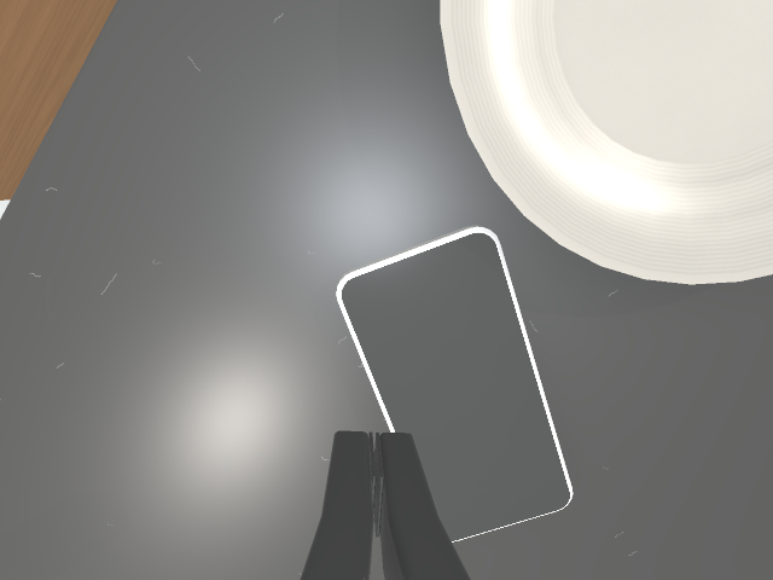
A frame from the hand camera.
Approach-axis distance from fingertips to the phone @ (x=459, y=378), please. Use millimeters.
around 62 millimeters
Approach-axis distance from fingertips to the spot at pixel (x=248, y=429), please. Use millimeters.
around 70 millimeters
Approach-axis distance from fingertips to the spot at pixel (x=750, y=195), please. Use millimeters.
around 64 millimeters
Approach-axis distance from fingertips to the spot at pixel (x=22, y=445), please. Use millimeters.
around 70 millimeters
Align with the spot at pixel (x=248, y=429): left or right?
left
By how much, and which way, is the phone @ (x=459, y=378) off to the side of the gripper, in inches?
right by 1.6 inches
